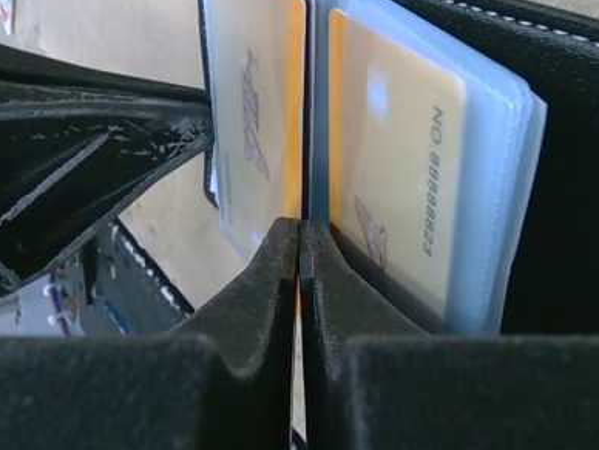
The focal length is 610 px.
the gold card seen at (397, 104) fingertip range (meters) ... 0.05
